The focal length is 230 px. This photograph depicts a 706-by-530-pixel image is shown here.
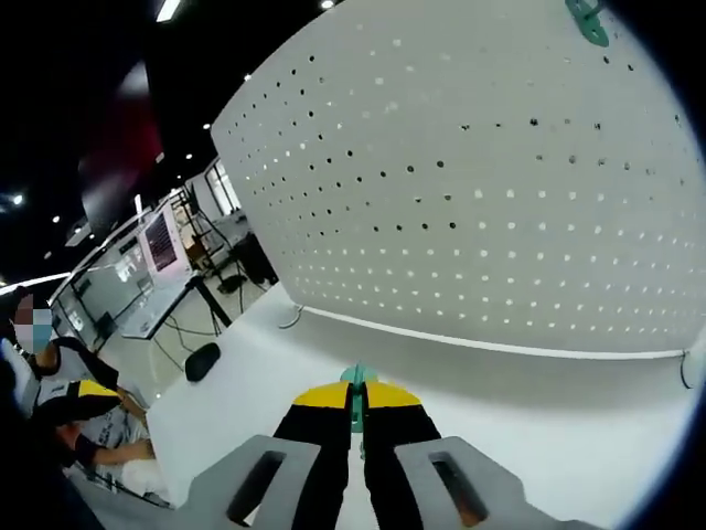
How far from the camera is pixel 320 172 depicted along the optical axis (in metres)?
0.219

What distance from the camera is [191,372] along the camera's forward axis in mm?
335

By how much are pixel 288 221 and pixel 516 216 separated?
26.4 cm

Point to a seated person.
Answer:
(113,454)

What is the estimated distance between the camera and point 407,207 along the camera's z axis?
19.2 centimetres

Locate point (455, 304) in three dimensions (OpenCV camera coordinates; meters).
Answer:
(0.102, 0.032, 0.226)

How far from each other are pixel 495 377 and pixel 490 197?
182mm

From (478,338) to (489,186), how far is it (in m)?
0.171

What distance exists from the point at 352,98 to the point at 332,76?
0.030m

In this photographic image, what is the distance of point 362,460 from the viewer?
17.2 cm

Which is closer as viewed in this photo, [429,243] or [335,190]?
[429,243]

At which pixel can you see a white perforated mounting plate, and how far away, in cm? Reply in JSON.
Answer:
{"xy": [484, 209], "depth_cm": 15.4}

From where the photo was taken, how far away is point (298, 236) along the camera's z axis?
30.6 cm

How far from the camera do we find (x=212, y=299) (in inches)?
28.70

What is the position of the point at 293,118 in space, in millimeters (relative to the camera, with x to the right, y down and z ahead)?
(-63, -155, 191)

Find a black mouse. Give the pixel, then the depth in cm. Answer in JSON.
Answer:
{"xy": [202, 359], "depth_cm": 36.0}

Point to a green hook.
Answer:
[354, 380]

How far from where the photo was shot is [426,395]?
0.216 m

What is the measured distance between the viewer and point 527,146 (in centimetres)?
10.6

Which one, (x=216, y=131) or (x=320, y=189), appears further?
(x=216, y=131)

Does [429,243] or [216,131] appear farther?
[216,131]
